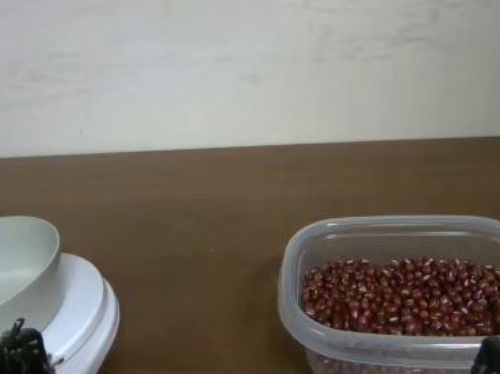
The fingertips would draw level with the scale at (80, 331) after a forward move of 15.5 centimetres.
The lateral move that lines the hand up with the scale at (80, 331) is 12.4 centimetres to the left.
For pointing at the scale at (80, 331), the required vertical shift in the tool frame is down.
